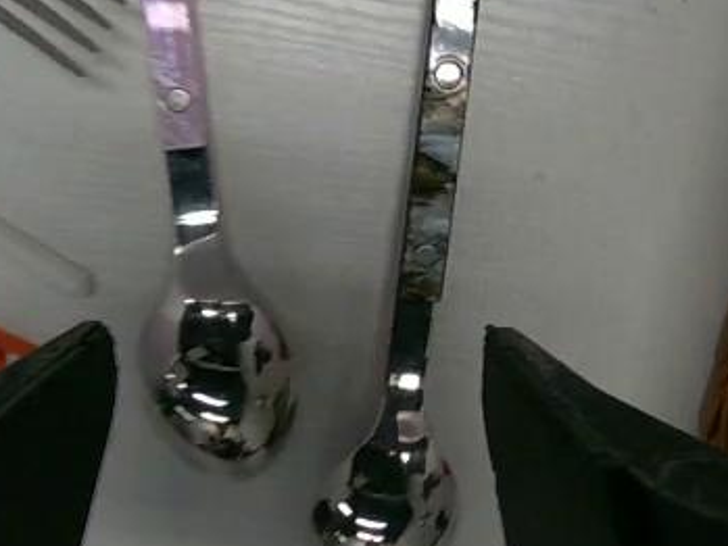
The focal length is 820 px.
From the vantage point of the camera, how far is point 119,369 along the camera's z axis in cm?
22.7

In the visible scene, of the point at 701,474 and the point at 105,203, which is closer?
the point at 701,474

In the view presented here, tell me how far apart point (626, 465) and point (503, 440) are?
0.04m

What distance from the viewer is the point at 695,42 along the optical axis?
0.711 feet

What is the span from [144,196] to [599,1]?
0.13 meters

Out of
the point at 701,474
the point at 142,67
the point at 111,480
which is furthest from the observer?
the point at 111,480

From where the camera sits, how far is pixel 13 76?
205mm

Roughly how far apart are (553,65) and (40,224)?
142mm

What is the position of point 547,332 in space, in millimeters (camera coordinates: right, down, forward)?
(51, 17, 233)

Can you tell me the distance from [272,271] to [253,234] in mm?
12

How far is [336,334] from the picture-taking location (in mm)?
229

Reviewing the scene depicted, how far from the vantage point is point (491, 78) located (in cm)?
21.5

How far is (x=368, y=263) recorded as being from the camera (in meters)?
0.22

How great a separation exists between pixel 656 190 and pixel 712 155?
1.8 cm

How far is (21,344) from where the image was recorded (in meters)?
0.22

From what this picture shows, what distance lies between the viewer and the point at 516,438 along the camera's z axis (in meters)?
0.12

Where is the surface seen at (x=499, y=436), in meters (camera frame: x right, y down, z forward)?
(0.021, 0.026, 0.130)

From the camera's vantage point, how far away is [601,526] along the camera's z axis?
0.08 meters

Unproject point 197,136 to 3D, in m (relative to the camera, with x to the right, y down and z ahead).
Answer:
(-0.042, -0.035, 0.204)

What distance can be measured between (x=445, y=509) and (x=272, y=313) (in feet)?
0.25

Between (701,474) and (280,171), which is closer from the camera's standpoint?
(701,474)

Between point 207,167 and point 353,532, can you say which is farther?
point 353,532

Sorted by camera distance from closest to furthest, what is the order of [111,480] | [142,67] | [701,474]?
1. [701,474]
2. [142,67]
3. [111,480]
